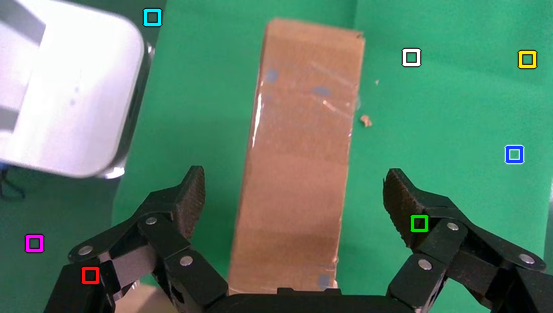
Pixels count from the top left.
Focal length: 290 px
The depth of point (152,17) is 0.431 m.
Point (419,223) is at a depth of 0.117 m.
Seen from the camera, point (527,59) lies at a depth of 0.409 m.
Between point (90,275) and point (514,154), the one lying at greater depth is point (514,154).
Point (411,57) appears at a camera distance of 0.409 m.
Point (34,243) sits 0.423 m from the camera.
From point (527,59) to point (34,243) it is 0.777 m.
